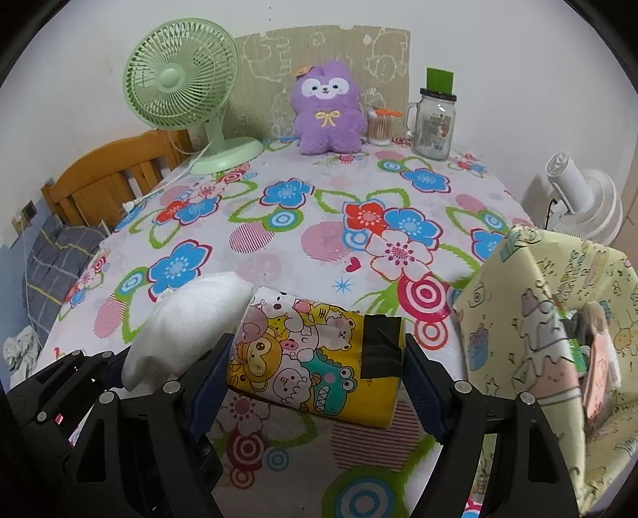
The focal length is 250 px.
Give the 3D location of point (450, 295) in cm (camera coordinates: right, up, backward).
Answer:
(12.0, -2.1, -19.9)

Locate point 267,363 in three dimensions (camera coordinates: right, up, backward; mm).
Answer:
(-21, -37, -96)

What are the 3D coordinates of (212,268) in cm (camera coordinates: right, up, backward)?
(-11.0, 0.5, -24.3)

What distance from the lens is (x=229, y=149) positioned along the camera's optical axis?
17.68 inches

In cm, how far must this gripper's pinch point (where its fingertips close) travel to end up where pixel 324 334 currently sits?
2.6

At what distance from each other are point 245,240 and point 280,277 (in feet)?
0.240

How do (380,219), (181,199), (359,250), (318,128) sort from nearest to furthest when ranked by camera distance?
1. (359,250)
2. (380,219)
3. (181,199)
4. (318,128)

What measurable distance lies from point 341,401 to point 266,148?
0.528 metres

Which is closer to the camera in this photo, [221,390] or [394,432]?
[221,390]

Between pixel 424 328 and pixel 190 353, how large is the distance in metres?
0.167

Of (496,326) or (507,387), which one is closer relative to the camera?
(507,387)

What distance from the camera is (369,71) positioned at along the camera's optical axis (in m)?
0.400

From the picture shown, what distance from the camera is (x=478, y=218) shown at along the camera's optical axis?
0.276 m

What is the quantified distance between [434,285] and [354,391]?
0.156 meters

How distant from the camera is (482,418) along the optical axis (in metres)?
0.052

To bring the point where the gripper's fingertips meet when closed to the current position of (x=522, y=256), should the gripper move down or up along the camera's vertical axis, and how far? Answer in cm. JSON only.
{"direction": "up", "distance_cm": 4.5}

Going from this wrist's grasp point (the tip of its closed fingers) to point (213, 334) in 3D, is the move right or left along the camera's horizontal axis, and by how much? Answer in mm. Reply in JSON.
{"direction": "left", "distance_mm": 56}

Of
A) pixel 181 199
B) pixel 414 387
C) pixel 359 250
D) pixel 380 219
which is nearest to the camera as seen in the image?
pixel 414 387

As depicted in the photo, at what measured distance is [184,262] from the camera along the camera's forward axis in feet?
0.831

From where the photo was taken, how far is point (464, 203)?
0.984 feet

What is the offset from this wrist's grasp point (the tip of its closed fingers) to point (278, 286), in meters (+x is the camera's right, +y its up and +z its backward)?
(-0.036, 0.024, -0.091)

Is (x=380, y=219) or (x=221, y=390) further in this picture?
(x=380, y=219)

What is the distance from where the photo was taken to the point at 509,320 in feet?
0.333

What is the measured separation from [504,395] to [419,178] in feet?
1.136

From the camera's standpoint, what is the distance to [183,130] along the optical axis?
49.6 centimetres

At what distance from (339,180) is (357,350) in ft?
1.002

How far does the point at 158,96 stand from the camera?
0.850ft
